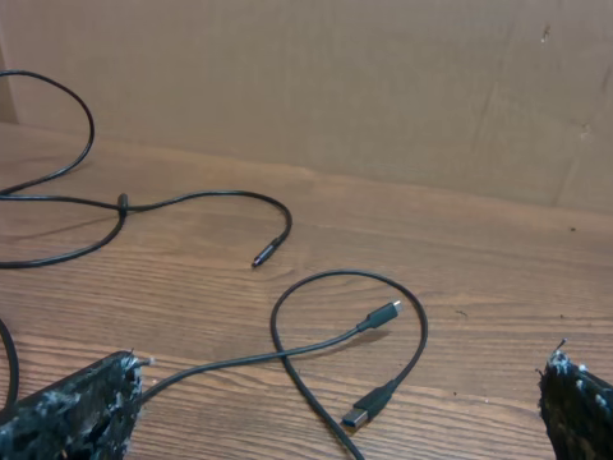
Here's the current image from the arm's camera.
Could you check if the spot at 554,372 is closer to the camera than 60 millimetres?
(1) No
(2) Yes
(1)
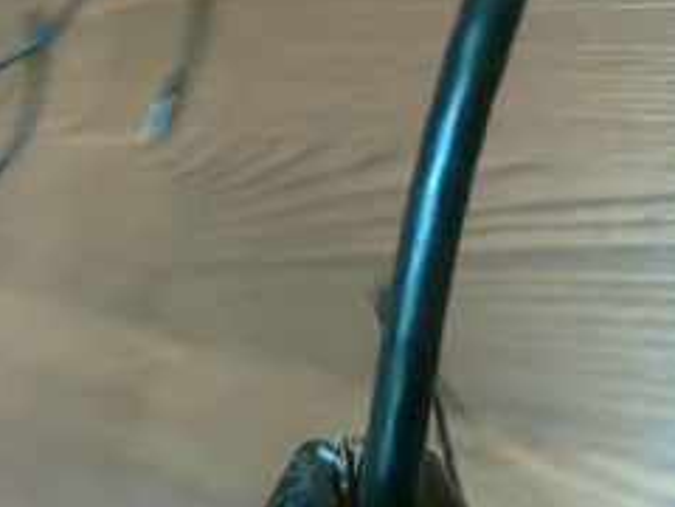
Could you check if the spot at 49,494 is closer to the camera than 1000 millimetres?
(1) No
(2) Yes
(2)
